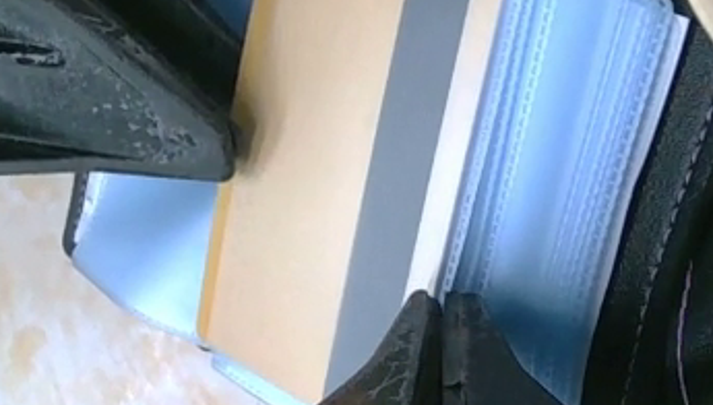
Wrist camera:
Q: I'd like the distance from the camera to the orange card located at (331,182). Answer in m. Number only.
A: 0.163
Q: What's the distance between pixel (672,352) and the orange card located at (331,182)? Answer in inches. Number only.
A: 2.7
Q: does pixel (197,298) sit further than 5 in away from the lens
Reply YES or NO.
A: YES
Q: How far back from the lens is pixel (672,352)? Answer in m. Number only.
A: 0.122
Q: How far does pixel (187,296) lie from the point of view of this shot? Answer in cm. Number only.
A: 19.9
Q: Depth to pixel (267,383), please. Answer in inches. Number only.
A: 7.3
